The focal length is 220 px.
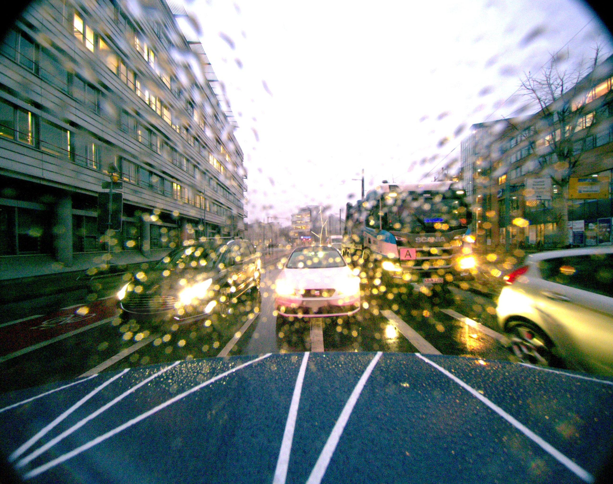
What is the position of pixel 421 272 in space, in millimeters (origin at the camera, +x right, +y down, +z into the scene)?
(2827, 698, 5367)

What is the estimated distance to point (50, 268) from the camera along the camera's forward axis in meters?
10.4

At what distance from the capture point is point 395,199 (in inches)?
216

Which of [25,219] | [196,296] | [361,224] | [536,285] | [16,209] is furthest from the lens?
[25,219]

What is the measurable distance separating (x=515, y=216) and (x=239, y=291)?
5712 centimetres

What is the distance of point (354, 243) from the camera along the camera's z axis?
8.73 meters

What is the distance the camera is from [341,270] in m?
5.21

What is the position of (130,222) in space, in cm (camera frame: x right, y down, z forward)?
(-1321, -164, 1601)

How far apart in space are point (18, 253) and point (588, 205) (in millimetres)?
41665

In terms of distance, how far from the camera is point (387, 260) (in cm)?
546

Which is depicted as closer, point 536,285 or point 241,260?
point 536,285

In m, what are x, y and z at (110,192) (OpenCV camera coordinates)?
(-9.85, -2.60, 10.74)

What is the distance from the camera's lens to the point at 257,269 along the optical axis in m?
7.34

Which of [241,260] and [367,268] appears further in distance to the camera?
[367,268]

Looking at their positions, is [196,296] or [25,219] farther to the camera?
[25,219]

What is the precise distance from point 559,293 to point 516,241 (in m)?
55.5

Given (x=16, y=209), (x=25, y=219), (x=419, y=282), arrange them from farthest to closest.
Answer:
(x=25, y=219), (x=16, y=209), (x=419, y=282)

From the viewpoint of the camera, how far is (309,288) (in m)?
4.13

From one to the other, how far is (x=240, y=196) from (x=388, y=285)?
1736 inches

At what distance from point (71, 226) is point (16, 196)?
210cm

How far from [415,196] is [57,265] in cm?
1625

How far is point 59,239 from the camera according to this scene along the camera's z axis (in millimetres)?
10797

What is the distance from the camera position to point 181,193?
70.6ft
